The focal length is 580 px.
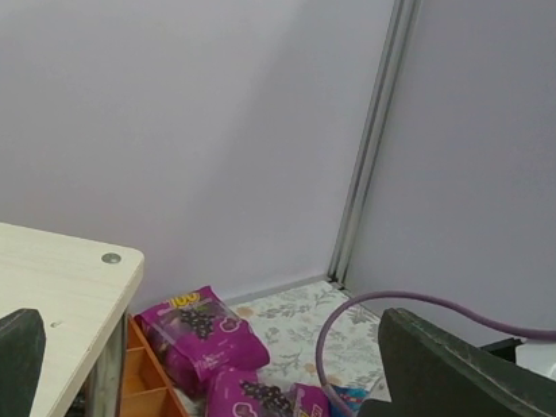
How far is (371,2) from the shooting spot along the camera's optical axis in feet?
3.191

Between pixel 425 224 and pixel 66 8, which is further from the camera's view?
pixel 425 224

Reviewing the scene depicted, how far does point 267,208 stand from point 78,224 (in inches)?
13.36

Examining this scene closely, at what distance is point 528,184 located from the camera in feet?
2.896

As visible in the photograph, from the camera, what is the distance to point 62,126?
705mm

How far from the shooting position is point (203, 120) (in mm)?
842

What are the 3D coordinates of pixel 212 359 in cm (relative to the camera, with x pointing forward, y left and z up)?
(74.2, 8.6, -19.7)

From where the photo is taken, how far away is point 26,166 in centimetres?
69.3

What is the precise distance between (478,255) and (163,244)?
1.641 ft

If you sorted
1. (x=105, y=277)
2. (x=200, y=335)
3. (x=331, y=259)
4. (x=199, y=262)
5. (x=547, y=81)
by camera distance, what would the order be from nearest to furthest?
(x=105, y=277), (x=200, y=335), (x=547, y=81), (x=199, y=262), (x=331, y=259)

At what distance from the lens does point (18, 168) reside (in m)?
0.687

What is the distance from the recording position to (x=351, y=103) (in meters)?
1.032

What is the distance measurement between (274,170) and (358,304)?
0.995 ft

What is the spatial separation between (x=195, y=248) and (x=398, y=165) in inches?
15.58

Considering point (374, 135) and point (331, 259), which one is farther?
point (331, 259)

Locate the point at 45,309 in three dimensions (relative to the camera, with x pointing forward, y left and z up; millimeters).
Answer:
(294, 123, -53)

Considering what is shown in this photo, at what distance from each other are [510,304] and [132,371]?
58.2 centimetres

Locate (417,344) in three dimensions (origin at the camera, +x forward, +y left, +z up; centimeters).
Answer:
(12.3, -2.9, -2.9)

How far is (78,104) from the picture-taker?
71.0 centimetres

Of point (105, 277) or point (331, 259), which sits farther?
point (331, 259)

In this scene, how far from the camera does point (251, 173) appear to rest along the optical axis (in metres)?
0.940

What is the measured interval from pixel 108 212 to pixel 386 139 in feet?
1.717

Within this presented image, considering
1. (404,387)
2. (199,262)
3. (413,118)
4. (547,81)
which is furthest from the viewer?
(413,118)
